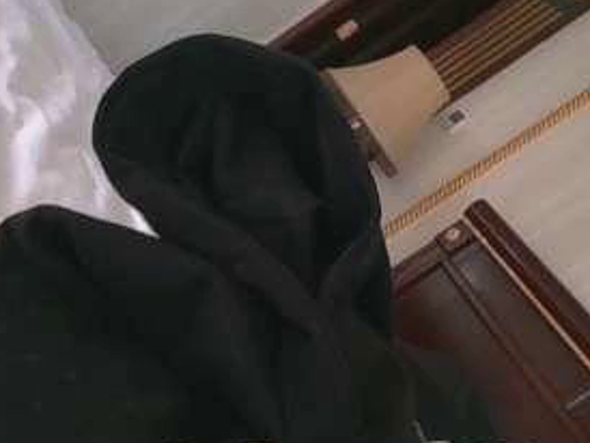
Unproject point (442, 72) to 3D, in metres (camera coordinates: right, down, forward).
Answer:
(0.550, -0.559, 3.206)

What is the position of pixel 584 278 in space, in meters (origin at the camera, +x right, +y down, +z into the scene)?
(0.795, 0.158, 2.341)

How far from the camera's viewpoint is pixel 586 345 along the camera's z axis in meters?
2.161

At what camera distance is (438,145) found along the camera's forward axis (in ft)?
9.796

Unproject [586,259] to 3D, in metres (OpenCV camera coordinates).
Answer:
(0.813, 0.106, 2.380)

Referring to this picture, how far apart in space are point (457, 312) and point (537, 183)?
0.510 m

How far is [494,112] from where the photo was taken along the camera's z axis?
116.36 inches

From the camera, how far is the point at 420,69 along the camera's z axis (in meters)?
2.802

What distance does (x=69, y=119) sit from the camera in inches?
44.56

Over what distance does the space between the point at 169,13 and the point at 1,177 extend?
3179mm

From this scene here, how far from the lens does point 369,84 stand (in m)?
2.788

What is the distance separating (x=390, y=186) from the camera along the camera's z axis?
2926 mm

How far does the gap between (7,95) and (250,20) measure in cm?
311.3

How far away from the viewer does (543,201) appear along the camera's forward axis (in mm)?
2593

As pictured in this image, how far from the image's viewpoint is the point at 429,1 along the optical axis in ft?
13.018
